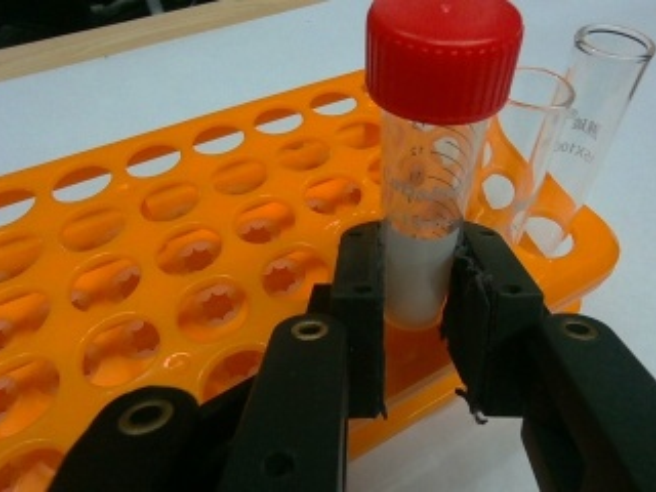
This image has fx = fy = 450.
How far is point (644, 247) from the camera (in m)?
0.189
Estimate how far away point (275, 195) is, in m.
0.141
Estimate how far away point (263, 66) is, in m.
0.283
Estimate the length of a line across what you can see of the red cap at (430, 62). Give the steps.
Physical span ≈ 1.8 cm
Endpoints: (367, 62), (515, 62)
Span in pixels = 515 - 367 = 148 px
